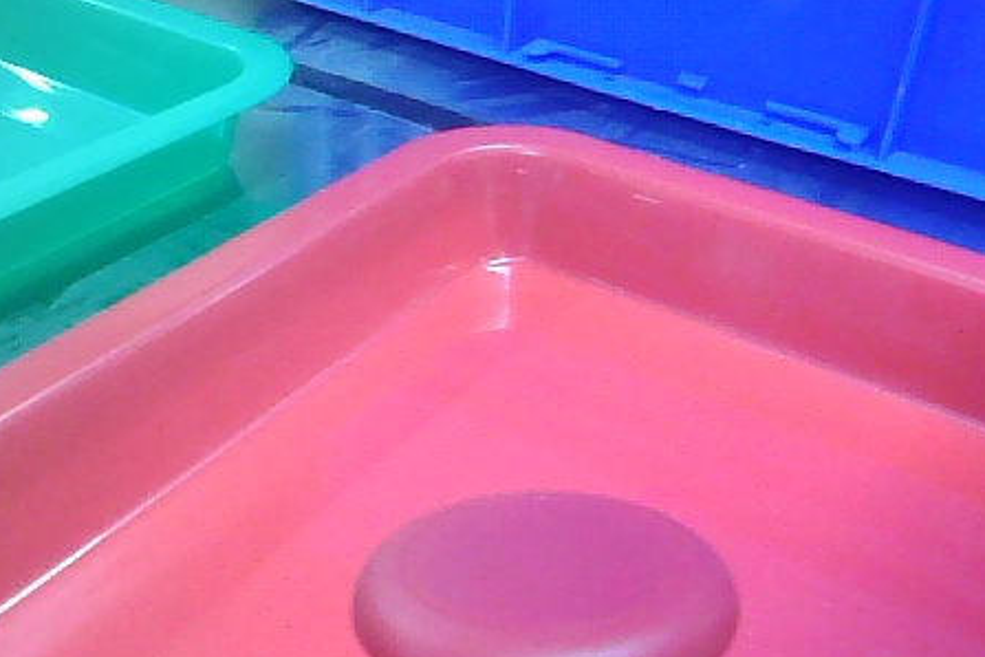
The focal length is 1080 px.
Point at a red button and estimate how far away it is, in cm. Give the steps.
Location: (547, 614)
Opposite edges: (355, 614), (737, 614)
Apparent size = 737 - 355 = 382 px
Real size ≈ 3.6 cm
Depth = focal length · real size / apparent size = 1080 · 3.6 / 382 = 10.2 cm
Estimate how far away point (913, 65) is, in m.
0.310
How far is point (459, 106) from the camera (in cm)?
37.5
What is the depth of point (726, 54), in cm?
34.4
